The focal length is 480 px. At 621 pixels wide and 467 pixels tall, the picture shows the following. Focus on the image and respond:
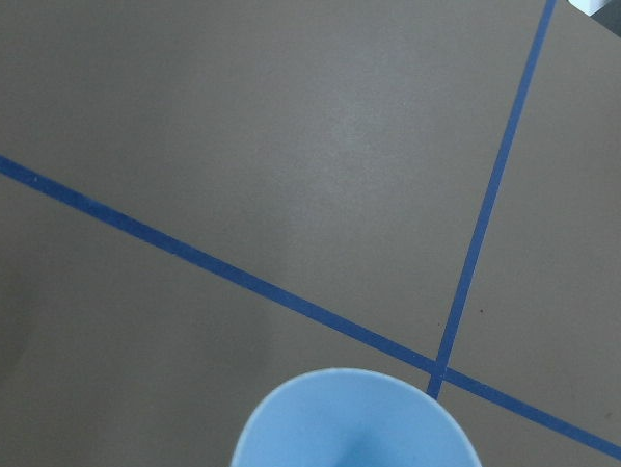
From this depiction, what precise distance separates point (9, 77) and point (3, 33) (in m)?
0.035

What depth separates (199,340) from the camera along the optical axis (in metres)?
0.305

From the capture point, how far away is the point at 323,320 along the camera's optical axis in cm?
32.9

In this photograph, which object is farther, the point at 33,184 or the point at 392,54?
the point at 392,54

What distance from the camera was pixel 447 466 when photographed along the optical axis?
0.505 feet

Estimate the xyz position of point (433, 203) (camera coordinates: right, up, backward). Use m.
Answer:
(0.098, 0.024, -0.382)

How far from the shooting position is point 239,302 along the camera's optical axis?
31.9cm

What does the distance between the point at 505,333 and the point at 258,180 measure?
0.219m

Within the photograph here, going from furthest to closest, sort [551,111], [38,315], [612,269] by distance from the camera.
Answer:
[551,111] → [612,269] → [38,315]

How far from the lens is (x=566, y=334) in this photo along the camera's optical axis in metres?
0.379

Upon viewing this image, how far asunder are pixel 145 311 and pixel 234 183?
10.6cm

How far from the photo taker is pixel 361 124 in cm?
38.6

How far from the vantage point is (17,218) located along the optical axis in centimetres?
29.7

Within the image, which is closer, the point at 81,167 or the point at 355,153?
the point at 81,167

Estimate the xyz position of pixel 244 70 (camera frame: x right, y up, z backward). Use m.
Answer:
(-0.051, 0.127, -0.371)

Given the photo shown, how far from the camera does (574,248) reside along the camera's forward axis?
40.6cm

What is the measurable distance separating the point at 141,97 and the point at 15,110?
82mm

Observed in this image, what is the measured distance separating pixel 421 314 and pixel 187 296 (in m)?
0.167

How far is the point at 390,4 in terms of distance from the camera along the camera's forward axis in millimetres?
431

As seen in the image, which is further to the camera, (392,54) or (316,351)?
(392,54)

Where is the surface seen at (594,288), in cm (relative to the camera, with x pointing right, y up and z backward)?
(23.6, -4.6, -39.9)

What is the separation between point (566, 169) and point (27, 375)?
444mm

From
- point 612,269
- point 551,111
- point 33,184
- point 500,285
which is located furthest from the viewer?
point 551,111
